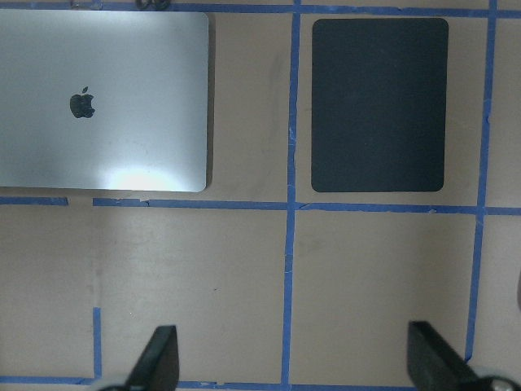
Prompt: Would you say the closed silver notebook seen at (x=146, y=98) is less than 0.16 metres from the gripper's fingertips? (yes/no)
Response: no

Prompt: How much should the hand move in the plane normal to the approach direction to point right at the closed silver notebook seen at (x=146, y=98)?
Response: 0.153 metres left / 0.142 metres up

